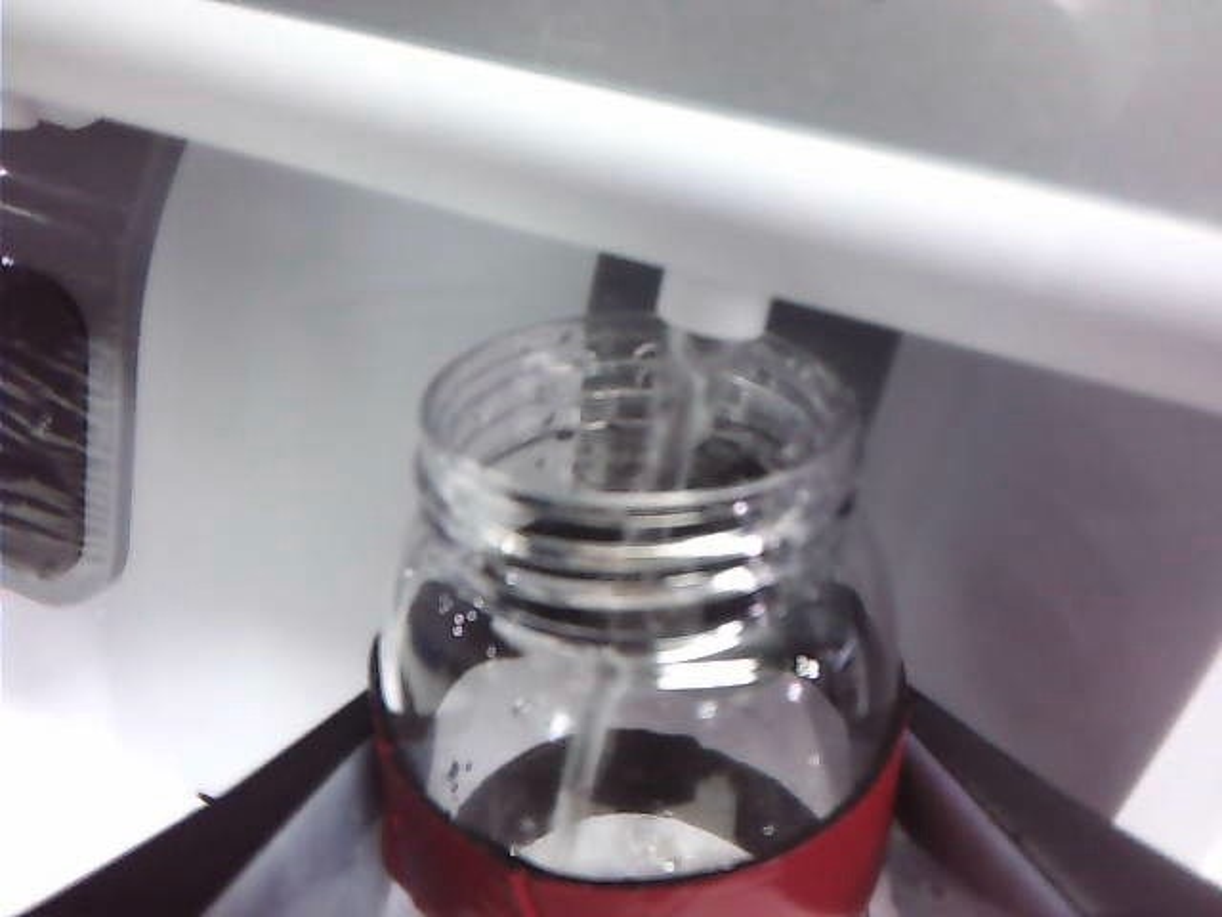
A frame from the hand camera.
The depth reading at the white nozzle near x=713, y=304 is 8.3 cm.
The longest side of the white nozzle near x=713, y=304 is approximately 1.1 cm.
